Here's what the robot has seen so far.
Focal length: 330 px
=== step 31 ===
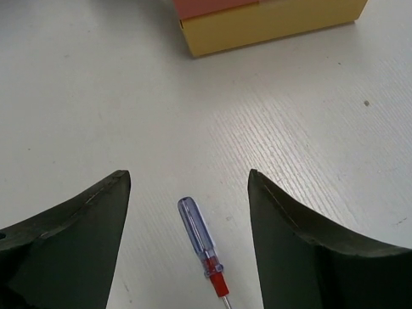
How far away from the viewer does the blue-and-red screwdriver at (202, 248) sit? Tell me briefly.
Its depth is about 34.3 cm.
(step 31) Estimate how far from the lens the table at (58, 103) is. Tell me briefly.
It's about 41.9 cm away.
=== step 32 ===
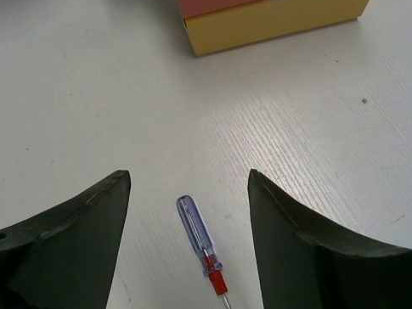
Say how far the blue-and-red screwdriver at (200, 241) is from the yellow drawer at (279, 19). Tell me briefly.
roughly 25.2 cm
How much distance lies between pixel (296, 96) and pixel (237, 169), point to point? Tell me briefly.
The distance is about 10.8 cm.
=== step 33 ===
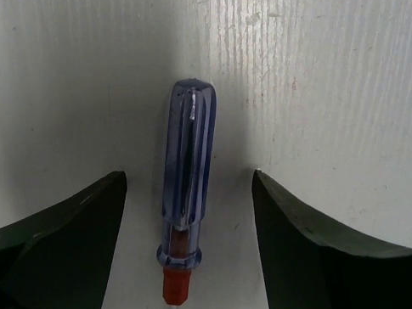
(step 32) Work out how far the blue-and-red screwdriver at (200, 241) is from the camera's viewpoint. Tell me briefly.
34.5 cm, roughly.
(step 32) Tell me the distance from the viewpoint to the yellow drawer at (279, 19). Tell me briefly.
It's 35.7 cm away.
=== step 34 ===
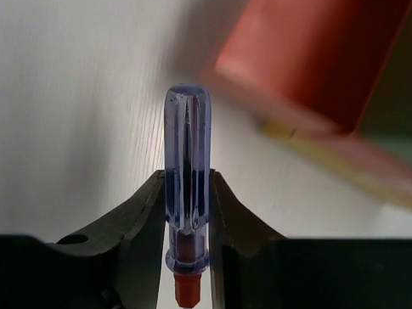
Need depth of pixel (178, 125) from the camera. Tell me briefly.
Roughly 12.4 cm.
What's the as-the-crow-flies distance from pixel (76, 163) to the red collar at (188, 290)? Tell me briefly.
That's roughly 20.2 cm.
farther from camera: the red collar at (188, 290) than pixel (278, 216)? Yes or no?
No.
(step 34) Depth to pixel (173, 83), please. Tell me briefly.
About 33.4 cm from the camera.
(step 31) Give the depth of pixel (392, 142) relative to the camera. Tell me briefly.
It's about 35.0 cm away.
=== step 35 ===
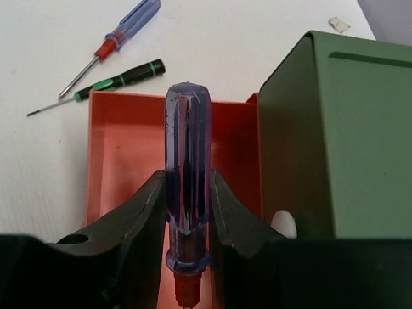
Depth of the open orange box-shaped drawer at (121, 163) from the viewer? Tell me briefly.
The open orange box-shaped drawer at (121, 163) sits about 26.9 cm away.
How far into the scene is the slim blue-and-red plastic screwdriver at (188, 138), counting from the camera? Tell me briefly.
Roughly 12.8 cm from the viewpoint.
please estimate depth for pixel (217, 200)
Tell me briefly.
It's about 10.7 cm away.
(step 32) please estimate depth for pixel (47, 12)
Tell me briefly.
About 45.7 cm from the camera.
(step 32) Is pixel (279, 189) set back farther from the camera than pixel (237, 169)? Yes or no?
No.
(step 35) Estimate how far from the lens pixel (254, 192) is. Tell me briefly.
Approximately 25.5 cm.
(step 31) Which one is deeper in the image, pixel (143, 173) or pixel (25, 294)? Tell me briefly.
Pixel (143, 173) lies farther out.
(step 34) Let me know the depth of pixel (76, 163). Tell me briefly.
Maybe 31.3 cm.
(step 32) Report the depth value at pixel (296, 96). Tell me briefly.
Maybe 37.6 cm.
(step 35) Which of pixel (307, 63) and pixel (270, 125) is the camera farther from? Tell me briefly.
Looks like pixel (270, 125).
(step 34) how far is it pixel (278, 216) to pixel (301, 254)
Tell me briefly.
Approximately 35.6 cm.
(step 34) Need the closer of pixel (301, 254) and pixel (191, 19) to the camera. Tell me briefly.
Pixel (301, 254) is closer to the camera.
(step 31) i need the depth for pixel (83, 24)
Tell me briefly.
It's roughly 44.3 cm from the lens.
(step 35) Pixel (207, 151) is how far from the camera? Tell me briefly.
It's roughly 13.5 cm from the lens.
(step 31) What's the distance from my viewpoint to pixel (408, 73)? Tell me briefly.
Approximately 36.5 cm.
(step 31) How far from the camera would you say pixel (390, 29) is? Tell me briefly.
Looks like 37.9 cm.
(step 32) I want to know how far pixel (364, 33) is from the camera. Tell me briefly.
38.3 cm, roughly.
